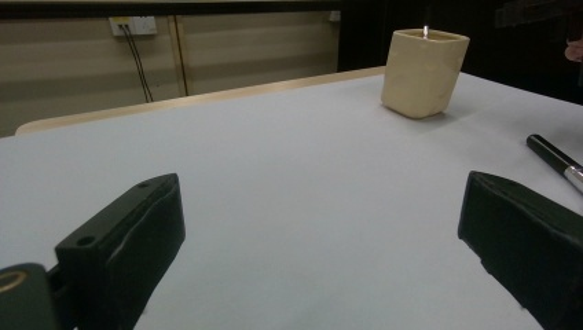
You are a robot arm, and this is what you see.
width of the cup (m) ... 0.097
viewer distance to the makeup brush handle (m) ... 0.332
